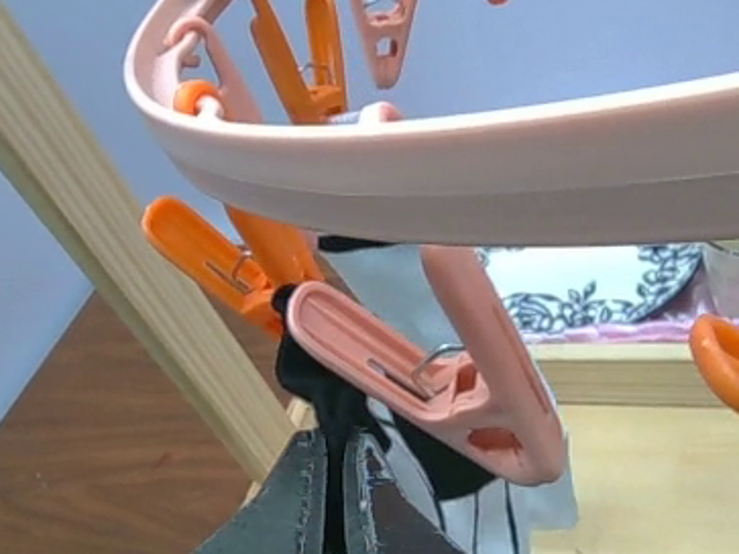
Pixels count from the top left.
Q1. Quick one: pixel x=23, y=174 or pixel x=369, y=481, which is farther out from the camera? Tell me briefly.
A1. That would be pixel x=23, y=174.

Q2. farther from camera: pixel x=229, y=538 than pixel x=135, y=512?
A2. Nope.

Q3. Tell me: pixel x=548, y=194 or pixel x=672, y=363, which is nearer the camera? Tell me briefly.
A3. Pixel x=548, y=194 is the nearer one.

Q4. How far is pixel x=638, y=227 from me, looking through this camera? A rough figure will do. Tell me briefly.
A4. Somewhere near 4 inches.

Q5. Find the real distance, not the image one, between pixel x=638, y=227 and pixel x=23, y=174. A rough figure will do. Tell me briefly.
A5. Just about 13 inches.

